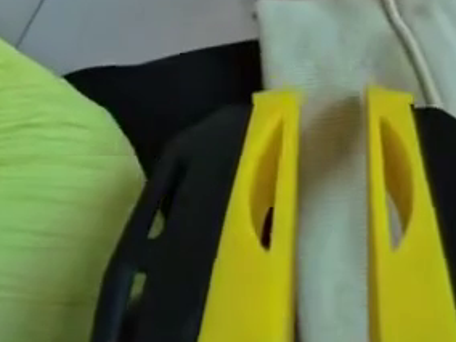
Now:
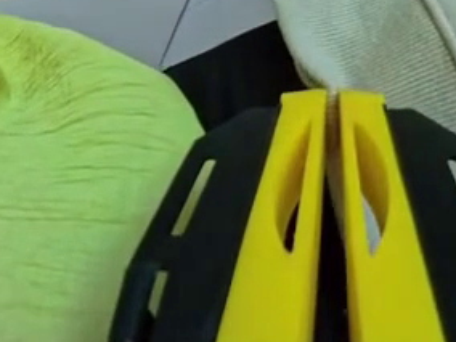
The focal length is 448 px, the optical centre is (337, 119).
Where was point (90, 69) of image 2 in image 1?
[9, 88]
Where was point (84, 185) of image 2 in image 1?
[7, 250]
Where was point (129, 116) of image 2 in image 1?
[58, 160]
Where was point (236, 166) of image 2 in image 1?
moved
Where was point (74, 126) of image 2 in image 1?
out of view
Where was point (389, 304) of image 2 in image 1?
moved
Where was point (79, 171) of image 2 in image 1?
out of view
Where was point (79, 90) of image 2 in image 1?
out of view
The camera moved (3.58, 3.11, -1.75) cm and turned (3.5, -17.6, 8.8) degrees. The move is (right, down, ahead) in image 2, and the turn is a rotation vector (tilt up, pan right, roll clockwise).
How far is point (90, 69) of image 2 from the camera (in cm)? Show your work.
In image 1: (9, 88)
Lens distortion: too large to triangulate
Estimated depth ≈ 16.3 cm
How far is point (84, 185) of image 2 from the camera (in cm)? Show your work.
In image 1: (7, 250)
Lens distortion: too large to triangulate
Estimated depth ≈ 13.6 cm
